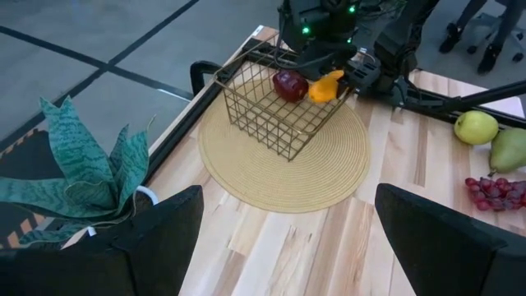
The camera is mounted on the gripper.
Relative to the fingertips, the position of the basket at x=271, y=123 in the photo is higher.
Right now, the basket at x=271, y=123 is 17.4 in from the gripper tips.
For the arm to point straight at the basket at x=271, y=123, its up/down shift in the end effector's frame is 3.1 in down.
